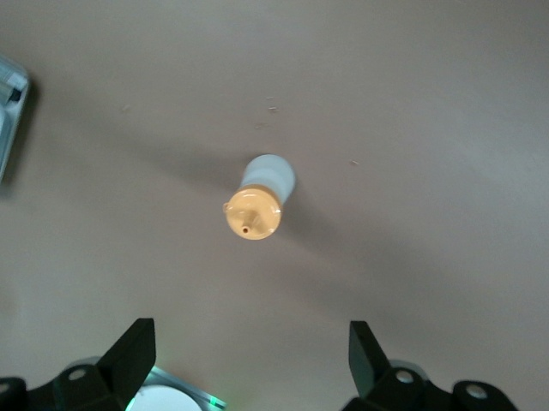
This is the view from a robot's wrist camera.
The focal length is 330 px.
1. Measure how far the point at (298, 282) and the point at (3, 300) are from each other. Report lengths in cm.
52.3 centimeters
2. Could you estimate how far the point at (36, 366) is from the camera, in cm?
62.2 centimeters
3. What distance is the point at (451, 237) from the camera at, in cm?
47.5 centimeters
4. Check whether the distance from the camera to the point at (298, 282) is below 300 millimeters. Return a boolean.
false
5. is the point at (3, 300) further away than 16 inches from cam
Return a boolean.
true
